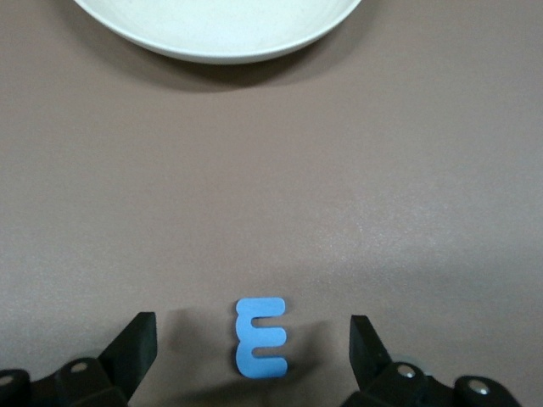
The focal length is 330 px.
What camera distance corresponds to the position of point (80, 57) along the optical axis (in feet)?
0.62

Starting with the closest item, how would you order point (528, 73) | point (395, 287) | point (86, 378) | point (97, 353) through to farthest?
1. point (86, 378)
2. point (97, 353)
3. point (395, 287)
4. point (528, 73)

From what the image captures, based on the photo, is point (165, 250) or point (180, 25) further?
point (180, 25)

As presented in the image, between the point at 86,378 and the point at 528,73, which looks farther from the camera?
the point at 528,73

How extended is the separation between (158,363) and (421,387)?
116 mm

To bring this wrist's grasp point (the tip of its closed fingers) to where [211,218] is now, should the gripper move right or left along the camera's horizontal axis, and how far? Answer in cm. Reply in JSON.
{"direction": "left", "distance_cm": 2.3}

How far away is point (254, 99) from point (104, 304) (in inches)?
5.37

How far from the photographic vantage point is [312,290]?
17.1cm

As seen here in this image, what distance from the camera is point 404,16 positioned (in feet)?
0.73

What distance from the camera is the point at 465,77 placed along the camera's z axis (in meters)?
0.21

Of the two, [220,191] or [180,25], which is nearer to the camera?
[220,191]

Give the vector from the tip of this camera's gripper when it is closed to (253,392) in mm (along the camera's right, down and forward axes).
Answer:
(0, 26, -8)

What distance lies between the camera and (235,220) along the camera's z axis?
175 millimetres

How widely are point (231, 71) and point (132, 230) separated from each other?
0.355 ft

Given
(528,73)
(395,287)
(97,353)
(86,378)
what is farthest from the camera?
(528,73)

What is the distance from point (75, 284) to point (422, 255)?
18.1cm

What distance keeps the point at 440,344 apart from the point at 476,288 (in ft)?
0.12

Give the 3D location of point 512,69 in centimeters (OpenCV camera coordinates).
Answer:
(16.1, -9.3, 22.0)

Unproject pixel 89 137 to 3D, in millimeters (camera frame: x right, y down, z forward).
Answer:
(-101, -38, 178)

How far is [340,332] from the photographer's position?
16.7 cm

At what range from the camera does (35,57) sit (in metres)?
0.19

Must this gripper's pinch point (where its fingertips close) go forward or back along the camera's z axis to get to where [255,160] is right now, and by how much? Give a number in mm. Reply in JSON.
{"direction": "forward", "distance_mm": 21}

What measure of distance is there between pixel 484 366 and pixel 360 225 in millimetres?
97

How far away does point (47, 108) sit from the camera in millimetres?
179

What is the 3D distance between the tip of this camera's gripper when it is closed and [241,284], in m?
0.02

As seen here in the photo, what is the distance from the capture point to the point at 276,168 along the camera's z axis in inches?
7.28

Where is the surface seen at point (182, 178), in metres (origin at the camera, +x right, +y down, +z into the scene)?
(-0.049, -0.015, 0.178)
